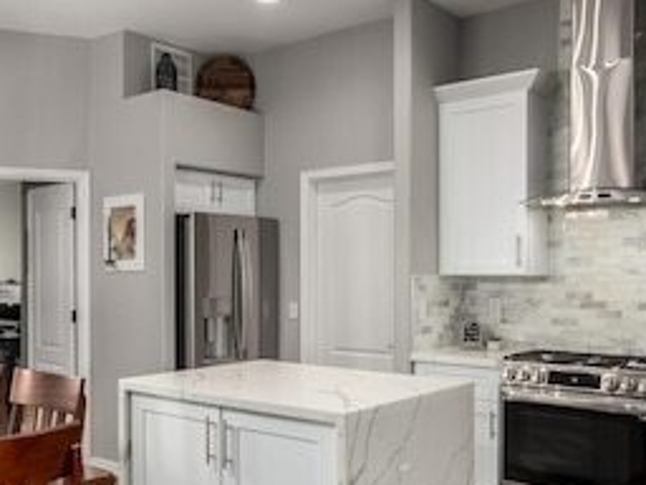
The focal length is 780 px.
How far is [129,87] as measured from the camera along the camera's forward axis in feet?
16.4

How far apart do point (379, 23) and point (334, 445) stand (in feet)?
10.9

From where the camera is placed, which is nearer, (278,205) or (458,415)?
(458,415)

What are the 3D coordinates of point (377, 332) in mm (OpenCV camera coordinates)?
(315, 581, 5112)

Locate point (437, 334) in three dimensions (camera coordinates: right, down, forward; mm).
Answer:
(649, 558, 4835)

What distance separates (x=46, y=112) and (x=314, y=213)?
192 centimetres

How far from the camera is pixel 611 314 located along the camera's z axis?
459 centimetres

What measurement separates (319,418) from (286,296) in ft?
9.78

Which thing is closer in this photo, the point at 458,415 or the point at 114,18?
the point at 458,415

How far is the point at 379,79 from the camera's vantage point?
508cm

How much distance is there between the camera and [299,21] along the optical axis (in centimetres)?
503

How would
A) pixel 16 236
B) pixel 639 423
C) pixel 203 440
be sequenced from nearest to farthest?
pixel 203 440 → pixel 639 423 → pixel 16 236

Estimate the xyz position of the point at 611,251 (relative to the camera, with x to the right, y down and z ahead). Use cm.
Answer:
(152, 6, 461)

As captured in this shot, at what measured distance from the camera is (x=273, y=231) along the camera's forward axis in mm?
5447

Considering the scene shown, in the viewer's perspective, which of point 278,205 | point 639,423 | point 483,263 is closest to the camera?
point 639,423

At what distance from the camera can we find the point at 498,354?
4.47m

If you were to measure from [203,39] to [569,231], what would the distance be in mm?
2595

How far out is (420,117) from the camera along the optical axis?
4.72 metres

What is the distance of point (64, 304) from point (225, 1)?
7.45 ft

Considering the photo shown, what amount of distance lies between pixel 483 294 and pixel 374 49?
1674mm

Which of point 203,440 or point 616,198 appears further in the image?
point 616,198

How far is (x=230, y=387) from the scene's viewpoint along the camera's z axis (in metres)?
2.90

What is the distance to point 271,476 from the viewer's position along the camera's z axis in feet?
8.66
